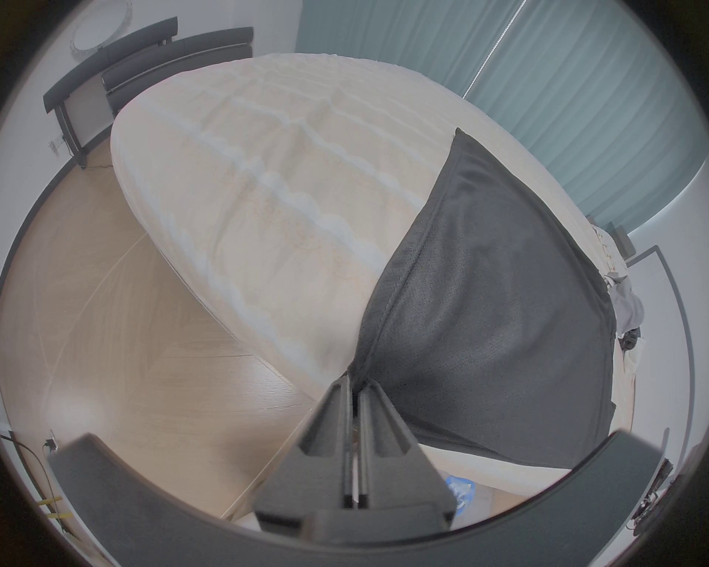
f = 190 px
**Question:** Give the depth of the spot at pixel x=277, y=160 relative to the camera. Answer in mm. Leave out the unit.
**Answer:** 130

**Question:** Please determine whether the spot at pixel x=325, y=312 is closer to the camera than the spot at pixel x=354, y=168.
**Answer:** Yep

**Question:** Can you tell how far the spot at pixel x=527, y=246 is from the camera? Answer in mm. Leave out the unit.
**Answer:** 170

**Question:** Give me the depth of the spot at pixel x=350, y=293. Answer in mm. Leave out the unit.
**Answer:** 109

**Question:** Distance between the spot at pixel x=277, y=160 and the spot at pixel x=350, y=293 please
Answer in mm. Leave out the unit.
**Answer:** 121

